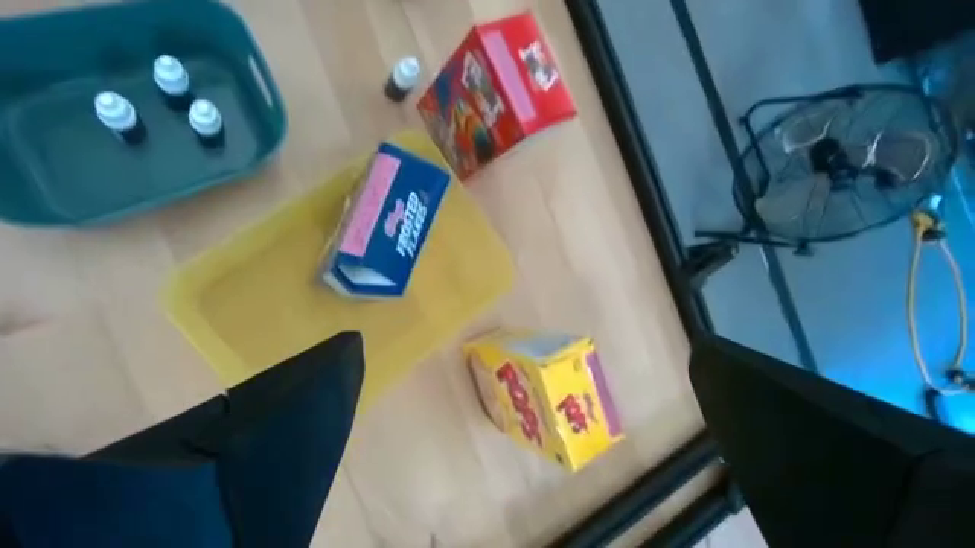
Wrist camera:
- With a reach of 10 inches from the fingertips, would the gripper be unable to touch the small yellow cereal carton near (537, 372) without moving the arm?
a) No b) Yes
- a) No
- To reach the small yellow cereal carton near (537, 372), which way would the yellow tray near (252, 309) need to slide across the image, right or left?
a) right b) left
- a) right
